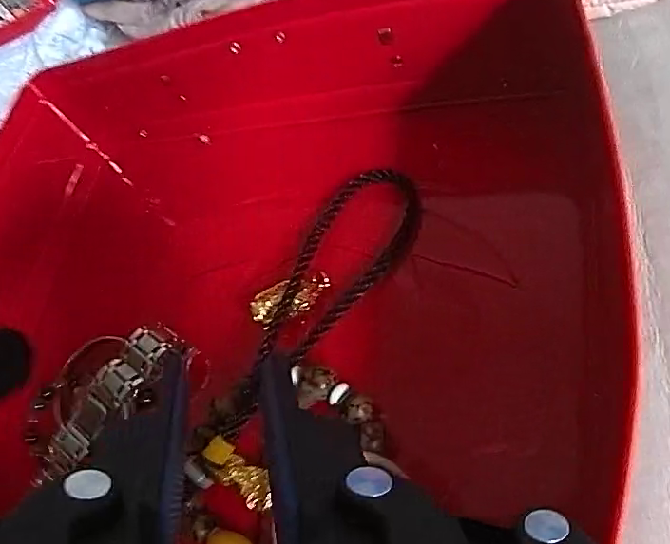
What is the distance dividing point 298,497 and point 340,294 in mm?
131

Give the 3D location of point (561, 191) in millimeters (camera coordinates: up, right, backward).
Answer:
(26, 80, -194)

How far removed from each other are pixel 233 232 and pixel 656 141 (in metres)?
0.174

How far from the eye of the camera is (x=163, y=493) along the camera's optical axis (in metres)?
0.080

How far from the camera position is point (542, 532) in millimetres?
75

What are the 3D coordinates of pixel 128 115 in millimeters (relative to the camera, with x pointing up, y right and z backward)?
(78, -101, -269)

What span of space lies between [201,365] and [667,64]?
0.221 metres

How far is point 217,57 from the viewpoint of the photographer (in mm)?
226

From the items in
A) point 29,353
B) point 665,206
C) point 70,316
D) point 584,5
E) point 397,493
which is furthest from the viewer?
point 70,316

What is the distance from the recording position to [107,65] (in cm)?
23.5

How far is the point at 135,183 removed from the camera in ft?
0.923

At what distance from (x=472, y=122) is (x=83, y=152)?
19.7 cm

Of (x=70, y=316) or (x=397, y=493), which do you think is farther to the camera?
(x=70, y=316)

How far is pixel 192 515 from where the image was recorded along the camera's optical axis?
0.599 feet

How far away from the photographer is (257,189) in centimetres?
24.9

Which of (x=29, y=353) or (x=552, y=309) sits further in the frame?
(x=552, y=309)

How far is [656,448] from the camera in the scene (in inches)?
5.75

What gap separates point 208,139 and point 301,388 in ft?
0.472

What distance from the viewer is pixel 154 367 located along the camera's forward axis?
0.207 meters

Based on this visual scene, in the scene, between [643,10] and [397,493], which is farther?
[643,10]

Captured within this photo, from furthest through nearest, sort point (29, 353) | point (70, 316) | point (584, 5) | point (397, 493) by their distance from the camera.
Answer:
1. point (70, 316)
2. point (584, 5)
3. point (29, 353)
4. point (397, 493)

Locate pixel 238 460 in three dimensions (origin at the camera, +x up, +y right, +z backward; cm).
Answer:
(-6.3, -3.0, -18.6)
